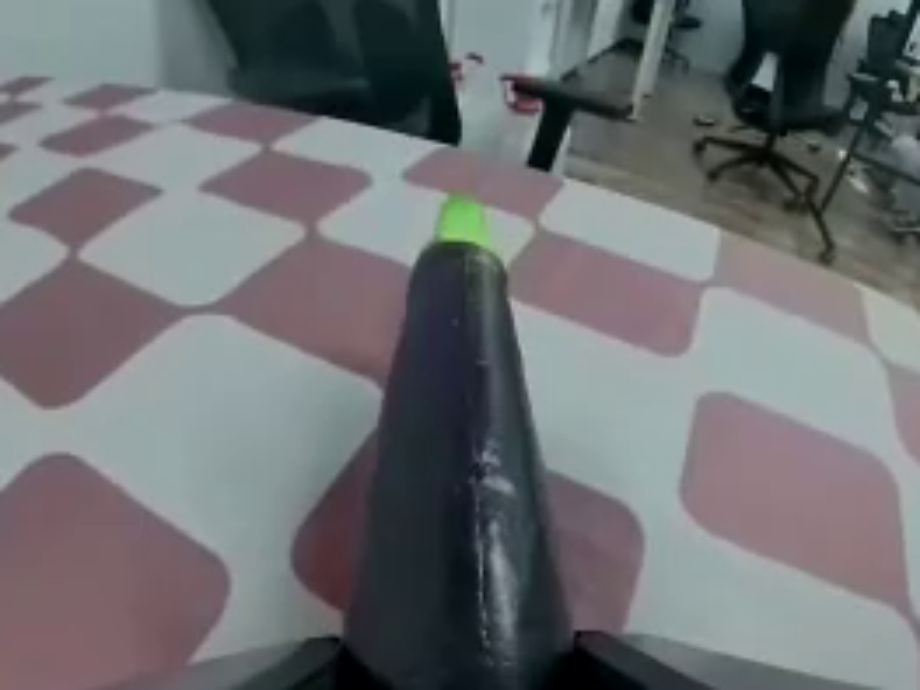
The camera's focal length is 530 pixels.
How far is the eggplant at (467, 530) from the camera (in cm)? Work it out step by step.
Physical size: about 3.8 cm
Edge pixels: (366, 527), (555, 533)
Size in pixels = sqrt((555 - 366)^2 + (533 - 527)^2) = 189 px
Distance from the camera = focal length * physical size / size in pixels = 530 * 3.8 / 189 = 10.7 cm
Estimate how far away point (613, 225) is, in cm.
25.9
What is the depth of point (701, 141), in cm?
244.7
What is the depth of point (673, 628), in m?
0.12
